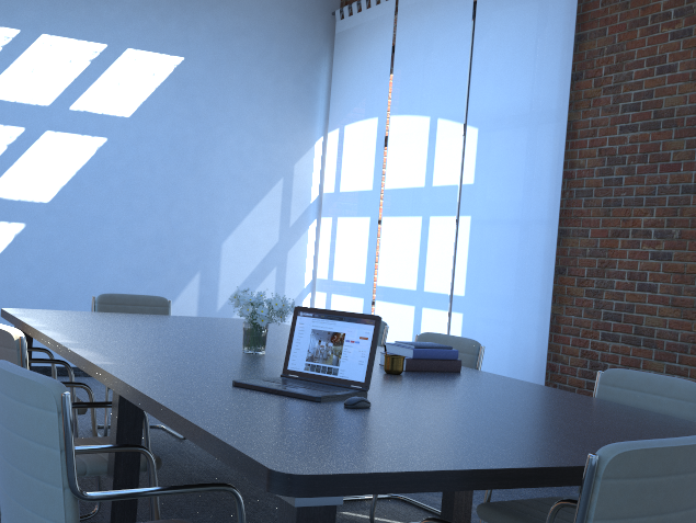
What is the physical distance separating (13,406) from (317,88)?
776cm

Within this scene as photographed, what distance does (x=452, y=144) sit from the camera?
784cm

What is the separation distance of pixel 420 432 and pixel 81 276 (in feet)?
22.4

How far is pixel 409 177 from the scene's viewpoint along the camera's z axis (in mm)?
8405

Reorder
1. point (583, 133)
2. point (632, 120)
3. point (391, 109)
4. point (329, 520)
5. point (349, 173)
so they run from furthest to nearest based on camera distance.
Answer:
1. point (349, 173)
2. point (391, 109)
3. point (583, 133)
4. point (632, 120)
5. point (329, 520)

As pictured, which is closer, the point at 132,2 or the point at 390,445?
the point at 390,445

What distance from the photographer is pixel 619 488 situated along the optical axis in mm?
2116

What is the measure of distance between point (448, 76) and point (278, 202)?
257cm

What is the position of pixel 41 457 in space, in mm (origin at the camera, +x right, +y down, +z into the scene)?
(-776, 496, 2433)

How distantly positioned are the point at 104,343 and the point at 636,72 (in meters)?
3.73

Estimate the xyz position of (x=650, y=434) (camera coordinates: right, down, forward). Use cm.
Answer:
(93, 53, 299)

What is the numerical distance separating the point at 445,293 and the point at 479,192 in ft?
2.86

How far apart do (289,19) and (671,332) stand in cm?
557

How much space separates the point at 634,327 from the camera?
5987mm

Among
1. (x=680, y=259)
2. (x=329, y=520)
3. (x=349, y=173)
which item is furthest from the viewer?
(x=349, y=173)

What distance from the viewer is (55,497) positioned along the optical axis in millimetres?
2405

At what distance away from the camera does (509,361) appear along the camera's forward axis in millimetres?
6958

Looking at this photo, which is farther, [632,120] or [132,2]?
[132,2]

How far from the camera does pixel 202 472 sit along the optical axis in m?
5.52

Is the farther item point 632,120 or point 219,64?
point 219,64

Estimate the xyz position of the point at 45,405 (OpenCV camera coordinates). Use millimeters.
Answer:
(-752, 357, 2395)

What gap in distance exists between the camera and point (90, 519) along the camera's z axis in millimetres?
4401

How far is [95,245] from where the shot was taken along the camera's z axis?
9.01 meters
